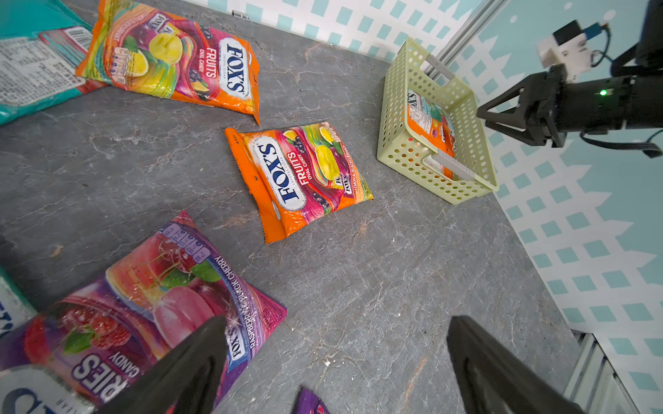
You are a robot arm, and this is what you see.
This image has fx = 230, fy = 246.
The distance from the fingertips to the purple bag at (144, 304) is 14.9 centimetres.
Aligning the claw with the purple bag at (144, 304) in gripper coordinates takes 13.3 centimetres left and 4.5 centimetres down.
